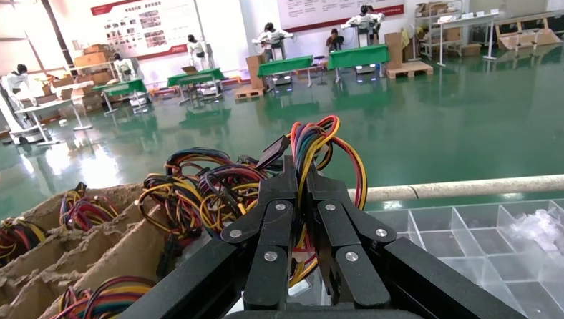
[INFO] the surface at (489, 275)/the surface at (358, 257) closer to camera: surface at (358, 257)
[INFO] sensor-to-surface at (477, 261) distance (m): 0.422
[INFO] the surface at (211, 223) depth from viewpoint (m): 0.355
